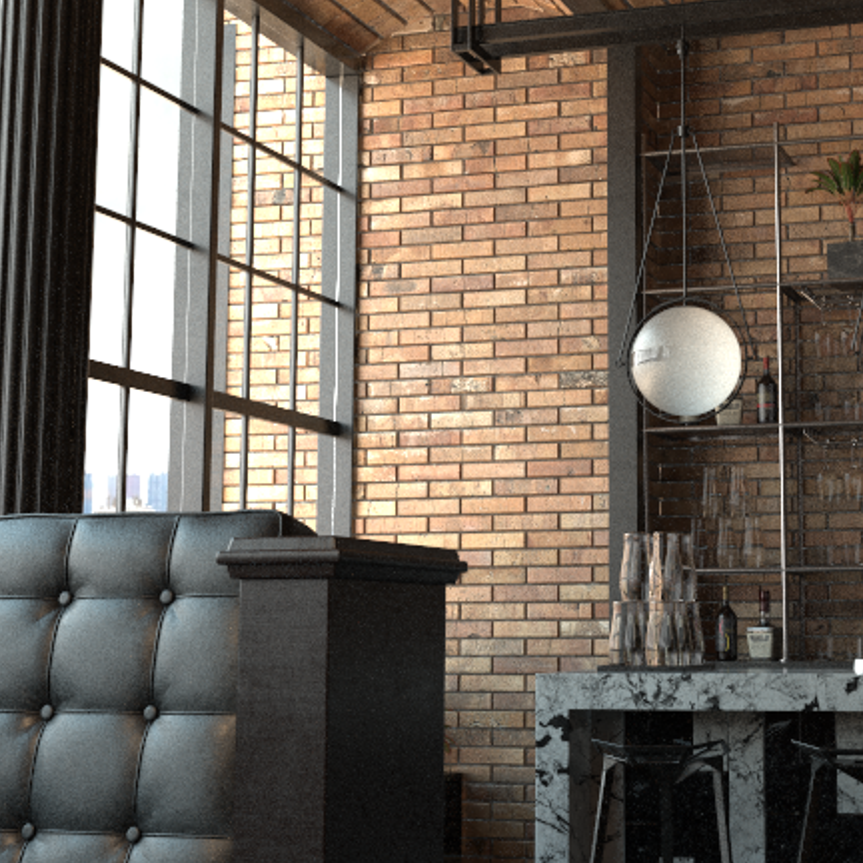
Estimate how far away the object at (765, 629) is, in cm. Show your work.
Edges: (763, 589), (763, 662)
Physical size ≈ 29.2 cm
Apparent size = 662 − 589 = 73 px
Focal length ≈ 1770 px
Distance from the camera = focal length × physical size / apparent size = 1770 × 29.2 / 73 = 708.0 cm
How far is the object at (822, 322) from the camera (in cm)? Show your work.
Edges: (820, 294), (824, 358)
Physical size ≈ 26.1 cm
Apparent size = √((824 − 820)² + (358 − 294)²) = 64 px
Distance from the camera = focal length × physical size / apparent size = 1770 × 26.1 / 64 = 721.8 cm
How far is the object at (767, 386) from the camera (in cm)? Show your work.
Edges: (767, 355), (767, 424)
Physical size ≈ 28.1 cm
Apparent size = 424 − 355 = 69 px
Distance from the camera = focal length × physical size / apparent size = 1770 × 28.1 / 69 = 720.8 cm
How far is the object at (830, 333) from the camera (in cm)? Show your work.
Edges: (834, 310), (830, 362)
Physical size ≈ 21.4 cm
Apparent size = √((834 − 830)² + (362 − 310)²) = 52 px
Distance from the camera = focal length × physical size / apparent size = 1770 × 21.4 / 52 = 728.4 cm
